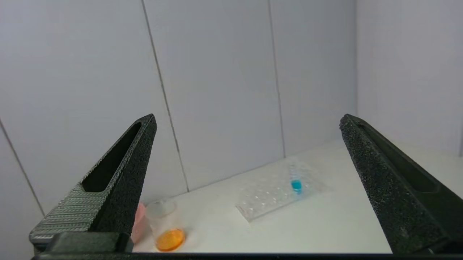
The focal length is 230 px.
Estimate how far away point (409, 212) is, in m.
0.07
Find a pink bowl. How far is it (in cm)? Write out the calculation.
Location: (139, 228)
Opposite edges: (135, 242), (143, 206)
Size in pixels = √((143 − 135)² + (242 − 206)²) = 37 px
Actual size ≈ 9.3 cm
Depth = focal length × actual size ÷ size in pixels = 230 × 9.3 ÷ 37 = 57.8 cm
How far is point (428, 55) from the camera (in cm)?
72.5
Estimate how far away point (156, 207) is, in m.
0.61
